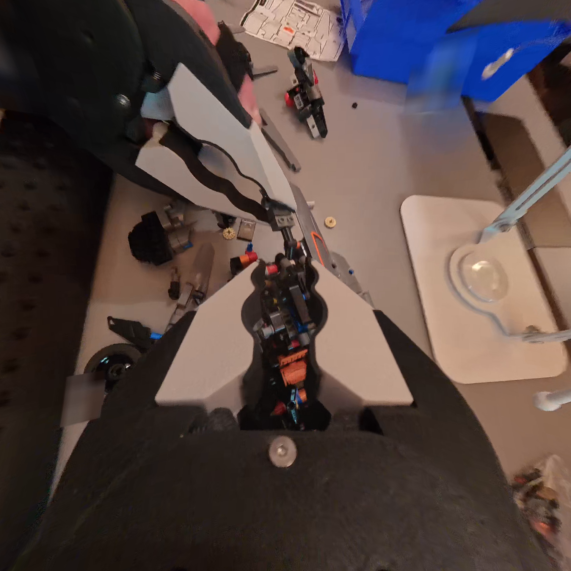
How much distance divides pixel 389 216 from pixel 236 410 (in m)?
0.294

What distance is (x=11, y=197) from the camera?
0.203m

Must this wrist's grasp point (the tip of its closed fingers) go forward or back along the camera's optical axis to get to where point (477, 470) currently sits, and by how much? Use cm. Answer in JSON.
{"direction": "back", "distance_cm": 10.2}

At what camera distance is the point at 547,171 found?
0.733 feet

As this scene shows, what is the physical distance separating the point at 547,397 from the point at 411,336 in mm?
113

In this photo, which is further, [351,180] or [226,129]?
[351,180]

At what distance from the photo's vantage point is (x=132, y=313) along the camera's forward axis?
0.691ft

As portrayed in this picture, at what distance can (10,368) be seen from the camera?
0.166 metres

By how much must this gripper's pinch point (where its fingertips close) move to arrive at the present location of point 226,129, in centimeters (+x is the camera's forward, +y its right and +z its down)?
(-1.9, -3.4, -7.2)

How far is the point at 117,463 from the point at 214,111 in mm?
151

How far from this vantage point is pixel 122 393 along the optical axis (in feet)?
0.209

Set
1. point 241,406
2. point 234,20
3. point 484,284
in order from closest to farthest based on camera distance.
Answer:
point 241,406 → point 484,284 → point 234,20

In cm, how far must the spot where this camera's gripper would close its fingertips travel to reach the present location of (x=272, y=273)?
2.2

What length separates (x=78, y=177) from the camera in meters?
0.221

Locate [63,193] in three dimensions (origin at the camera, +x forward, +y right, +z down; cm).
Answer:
(21.3, -19.7, -8.1)

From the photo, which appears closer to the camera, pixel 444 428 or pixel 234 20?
pixel 444 428

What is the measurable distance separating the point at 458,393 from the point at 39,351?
25.1cm

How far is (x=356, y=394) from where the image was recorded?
64 millimetres

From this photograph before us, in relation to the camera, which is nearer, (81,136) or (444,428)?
(444,428)

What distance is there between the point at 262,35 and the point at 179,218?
34.9cm

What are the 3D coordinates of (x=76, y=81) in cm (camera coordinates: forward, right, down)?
(11.7, -10.2, -10.0)

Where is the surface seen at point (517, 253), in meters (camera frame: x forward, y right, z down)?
(0.309, 0.298, -0.041)

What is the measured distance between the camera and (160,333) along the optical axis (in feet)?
0.687

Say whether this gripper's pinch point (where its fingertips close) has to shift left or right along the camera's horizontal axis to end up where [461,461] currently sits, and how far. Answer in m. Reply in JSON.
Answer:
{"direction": "right", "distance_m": 0.037}

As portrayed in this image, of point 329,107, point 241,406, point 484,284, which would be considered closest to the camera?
point 241,406

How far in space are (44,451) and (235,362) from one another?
195 mm

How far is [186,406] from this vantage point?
6.2cm
